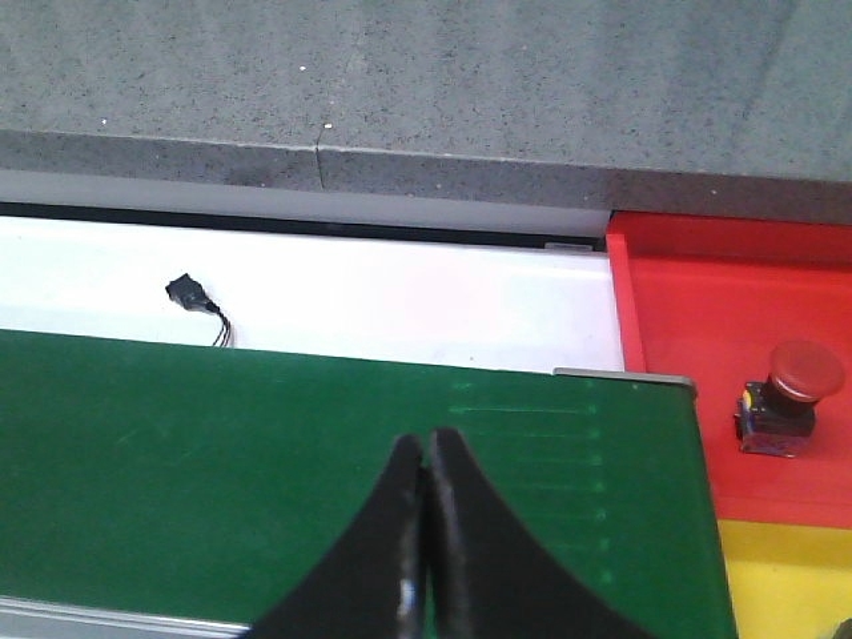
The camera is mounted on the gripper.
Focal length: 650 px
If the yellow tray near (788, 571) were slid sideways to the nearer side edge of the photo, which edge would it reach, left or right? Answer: right
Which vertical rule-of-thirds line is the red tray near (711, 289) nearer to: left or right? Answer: right
